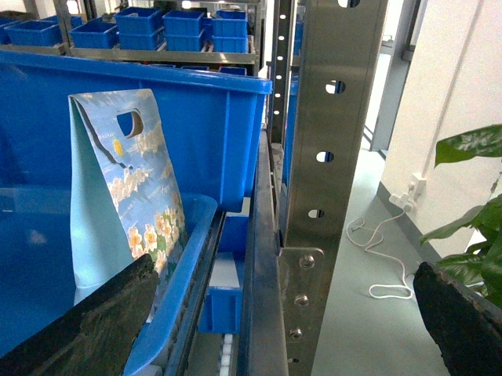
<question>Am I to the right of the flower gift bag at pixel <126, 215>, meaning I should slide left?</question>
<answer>Yes</answer>
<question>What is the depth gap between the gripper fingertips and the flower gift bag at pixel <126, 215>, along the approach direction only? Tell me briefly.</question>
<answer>Estimated 89 mm.</answer>
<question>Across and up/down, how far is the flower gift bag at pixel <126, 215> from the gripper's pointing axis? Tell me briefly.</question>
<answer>Move 95 mm left and 41 mm down.</answer>
